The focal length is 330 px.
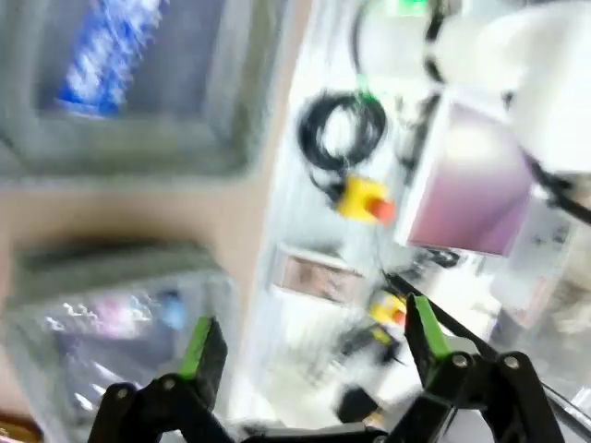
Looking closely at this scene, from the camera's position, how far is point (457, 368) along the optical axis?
8.6 cm

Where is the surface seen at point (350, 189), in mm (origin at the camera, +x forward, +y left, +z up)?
(565, -91, 63)

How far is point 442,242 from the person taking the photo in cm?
71.5

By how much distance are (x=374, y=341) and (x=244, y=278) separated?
60.1 cm

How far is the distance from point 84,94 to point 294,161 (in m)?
0.354

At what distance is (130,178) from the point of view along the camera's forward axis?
20.9 cm

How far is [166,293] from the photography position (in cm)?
33.3

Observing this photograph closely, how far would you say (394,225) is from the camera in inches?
28.73

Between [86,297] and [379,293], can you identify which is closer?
[86,297]

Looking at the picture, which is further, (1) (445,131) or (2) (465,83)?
(1) (445,131)

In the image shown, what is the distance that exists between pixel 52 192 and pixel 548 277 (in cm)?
109.9

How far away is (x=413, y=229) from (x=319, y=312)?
0.907ft

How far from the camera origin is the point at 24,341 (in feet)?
0.674

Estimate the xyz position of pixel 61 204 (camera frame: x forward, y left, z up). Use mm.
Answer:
(259, 220, 21)

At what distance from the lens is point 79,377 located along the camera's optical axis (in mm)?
332

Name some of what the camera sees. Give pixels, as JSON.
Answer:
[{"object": "coiled black cable", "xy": [340, 130]}]

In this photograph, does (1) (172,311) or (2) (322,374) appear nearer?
(1) (172,311)

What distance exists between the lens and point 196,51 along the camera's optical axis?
262mm
